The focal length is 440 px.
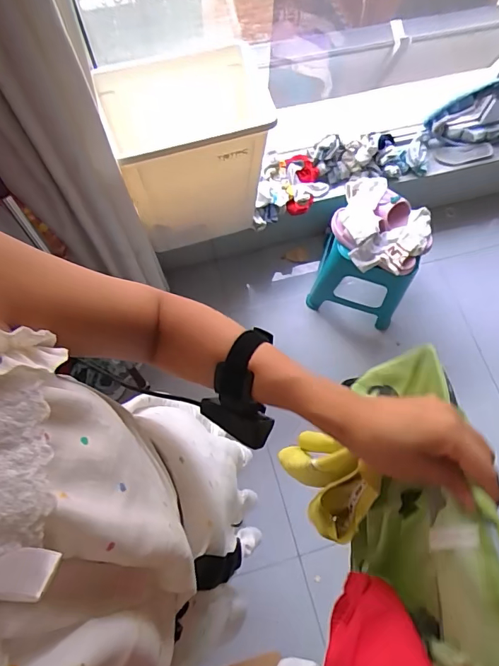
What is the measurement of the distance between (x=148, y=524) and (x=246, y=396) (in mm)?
138

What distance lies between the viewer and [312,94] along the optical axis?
1.62 m

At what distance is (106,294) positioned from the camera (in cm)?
36.9

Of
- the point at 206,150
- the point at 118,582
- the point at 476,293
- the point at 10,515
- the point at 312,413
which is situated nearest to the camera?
the point at 10,515

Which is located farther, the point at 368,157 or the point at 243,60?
the point at 368,157

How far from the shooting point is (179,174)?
1024 millimetres

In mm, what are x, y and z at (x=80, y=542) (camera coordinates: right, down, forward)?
(-93, 116, 242)

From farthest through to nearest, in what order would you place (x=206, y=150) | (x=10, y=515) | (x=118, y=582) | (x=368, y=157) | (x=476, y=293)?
(x=476, y=293)
(x=368, y=157)
(x=206, y=150)
(x=118, y=582)
(x=10, y=515)

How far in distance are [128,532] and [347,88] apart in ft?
5.93

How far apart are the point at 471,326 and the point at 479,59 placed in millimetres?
1014

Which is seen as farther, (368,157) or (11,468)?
(368,157)

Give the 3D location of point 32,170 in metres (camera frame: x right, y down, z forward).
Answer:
(-0.424, -0.317, 0.855)

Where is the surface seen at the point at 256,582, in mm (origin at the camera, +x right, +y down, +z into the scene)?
(21, 722, 1266)

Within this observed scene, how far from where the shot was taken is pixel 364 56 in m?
1.62

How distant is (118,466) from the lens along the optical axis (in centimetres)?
29.4

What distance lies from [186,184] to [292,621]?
3.890ft

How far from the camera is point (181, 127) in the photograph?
111.8 centimetres

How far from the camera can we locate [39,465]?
0.22m

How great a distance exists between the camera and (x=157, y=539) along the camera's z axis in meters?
0.29

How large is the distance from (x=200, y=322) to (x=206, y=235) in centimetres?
96.7

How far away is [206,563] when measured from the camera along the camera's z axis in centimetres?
42.3

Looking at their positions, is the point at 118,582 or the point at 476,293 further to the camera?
the point at 476,293

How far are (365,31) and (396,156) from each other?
0.60 metres
